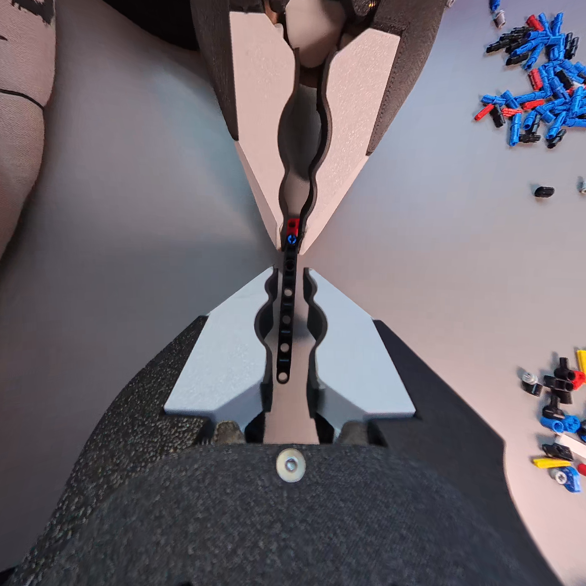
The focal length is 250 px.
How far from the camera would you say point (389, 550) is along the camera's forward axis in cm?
4.0

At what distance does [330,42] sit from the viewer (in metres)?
0.113

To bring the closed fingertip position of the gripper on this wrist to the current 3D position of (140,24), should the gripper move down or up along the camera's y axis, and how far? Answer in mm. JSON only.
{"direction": "up", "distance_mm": 177}

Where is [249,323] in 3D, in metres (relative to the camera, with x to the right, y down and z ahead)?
(-0.016, 0.011, 0.092)

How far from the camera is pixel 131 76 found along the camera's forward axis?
17.4 centimetres

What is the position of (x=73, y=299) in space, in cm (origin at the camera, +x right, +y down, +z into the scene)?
(-14.1, 0.4, 15.8)

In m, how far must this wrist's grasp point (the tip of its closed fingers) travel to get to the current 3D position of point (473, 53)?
0.231

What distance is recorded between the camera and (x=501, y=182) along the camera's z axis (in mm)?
186

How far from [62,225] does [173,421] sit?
17.5 cm

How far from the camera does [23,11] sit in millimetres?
140

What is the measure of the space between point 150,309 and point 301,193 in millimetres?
129

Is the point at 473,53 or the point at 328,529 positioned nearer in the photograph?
the point at 328,529

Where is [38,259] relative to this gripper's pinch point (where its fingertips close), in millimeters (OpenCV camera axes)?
(-164, -7, 6)

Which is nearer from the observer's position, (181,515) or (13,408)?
(181,515)

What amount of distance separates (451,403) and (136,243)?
187 mm

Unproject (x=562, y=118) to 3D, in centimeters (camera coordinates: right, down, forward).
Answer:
(20.7, -13.5, 19.0)

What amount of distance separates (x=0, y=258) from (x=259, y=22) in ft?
0.638

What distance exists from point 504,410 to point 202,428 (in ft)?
0.678

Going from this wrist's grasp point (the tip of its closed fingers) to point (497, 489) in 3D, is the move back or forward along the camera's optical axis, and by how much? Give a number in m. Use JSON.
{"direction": "back", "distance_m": 0.103}

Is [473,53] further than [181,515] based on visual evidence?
Yes

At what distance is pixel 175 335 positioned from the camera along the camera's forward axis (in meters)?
0.160

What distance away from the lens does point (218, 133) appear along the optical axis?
0.574ft

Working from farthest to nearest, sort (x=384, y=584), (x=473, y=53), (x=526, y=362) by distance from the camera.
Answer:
(x=473, y=53), (x=526, y=362), (x=384, y=584)

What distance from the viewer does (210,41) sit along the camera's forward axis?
94 millimetres

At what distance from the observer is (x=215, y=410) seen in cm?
6.3

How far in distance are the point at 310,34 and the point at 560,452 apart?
0.930ft

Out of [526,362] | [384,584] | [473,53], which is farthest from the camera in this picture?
[473,53]
